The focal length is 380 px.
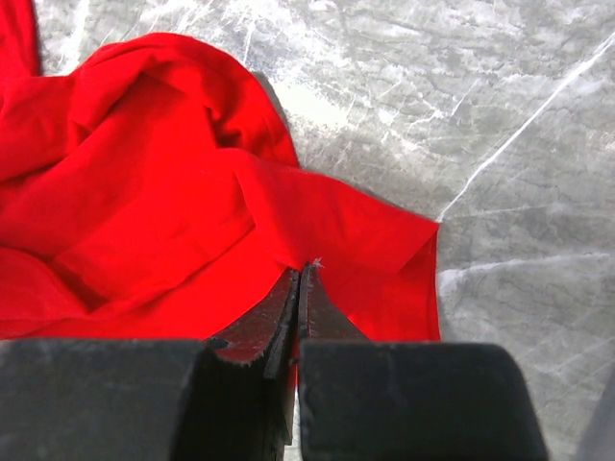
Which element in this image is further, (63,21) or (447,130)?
(63,21)

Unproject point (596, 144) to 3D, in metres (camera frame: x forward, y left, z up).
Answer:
(0.184, -0.139, 0.041)

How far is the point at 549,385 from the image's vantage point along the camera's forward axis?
21.1 centimetres

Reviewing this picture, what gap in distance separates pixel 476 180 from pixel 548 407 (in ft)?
0.452

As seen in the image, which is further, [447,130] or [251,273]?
[251,273]

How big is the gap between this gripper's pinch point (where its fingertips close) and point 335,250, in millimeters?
41

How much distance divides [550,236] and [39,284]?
1.004ft

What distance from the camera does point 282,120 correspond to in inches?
8.44

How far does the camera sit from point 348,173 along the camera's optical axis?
21.3 cm

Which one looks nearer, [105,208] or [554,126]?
[554,126]

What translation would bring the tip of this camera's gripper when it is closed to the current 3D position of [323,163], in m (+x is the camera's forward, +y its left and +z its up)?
(0.065, -0.010, 0.055)

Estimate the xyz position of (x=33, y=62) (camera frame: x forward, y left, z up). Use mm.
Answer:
(236, 178, 104)

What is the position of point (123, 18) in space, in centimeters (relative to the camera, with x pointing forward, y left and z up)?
(22.3, 11.4, 12.5)

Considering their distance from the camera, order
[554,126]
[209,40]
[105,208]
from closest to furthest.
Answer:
[554,126] → [209,40] → [105,208]

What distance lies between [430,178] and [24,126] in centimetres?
23.7

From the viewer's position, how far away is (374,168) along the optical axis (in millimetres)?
209

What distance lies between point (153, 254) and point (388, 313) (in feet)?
0.477

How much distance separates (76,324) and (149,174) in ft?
0.381

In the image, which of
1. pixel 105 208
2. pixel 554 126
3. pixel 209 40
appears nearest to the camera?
pixel 554 126

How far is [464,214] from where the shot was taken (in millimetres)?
204

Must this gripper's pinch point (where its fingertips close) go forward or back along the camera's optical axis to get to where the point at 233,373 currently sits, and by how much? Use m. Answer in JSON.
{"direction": "back", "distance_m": 0.106}

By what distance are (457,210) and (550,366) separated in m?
0.103

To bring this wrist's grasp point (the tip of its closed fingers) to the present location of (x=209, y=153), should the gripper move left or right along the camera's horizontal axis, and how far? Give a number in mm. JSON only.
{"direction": "left", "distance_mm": 53}

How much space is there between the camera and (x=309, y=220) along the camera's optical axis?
184mm

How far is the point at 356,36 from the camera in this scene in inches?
7.80

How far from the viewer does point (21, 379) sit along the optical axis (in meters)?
0.032

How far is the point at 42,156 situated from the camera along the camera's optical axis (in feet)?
0.757
